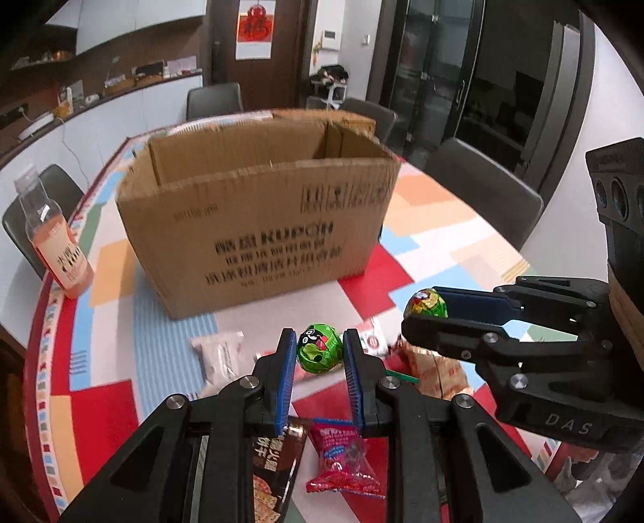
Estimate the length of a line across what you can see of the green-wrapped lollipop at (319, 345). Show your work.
Real size ≈ 2.6 cm
Endpoints: (319, 323), (319, 373)
Size in the image = 373 - 323 = 50 px
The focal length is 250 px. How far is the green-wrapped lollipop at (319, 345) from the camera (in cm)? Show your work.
Depth = focal length × real size / size in the image = 250 × 2.6 / 50 = 13.0 cm
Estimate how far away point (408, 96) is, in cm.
139.1
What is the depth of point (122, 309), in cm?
22.6
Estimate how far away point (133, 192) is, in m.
0.152
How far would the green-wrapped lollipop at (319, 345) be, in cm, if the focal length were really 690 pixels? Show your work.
Depth = focal length × real size / size in the image = 690 × 2.6 / 50 = 35.9 cm
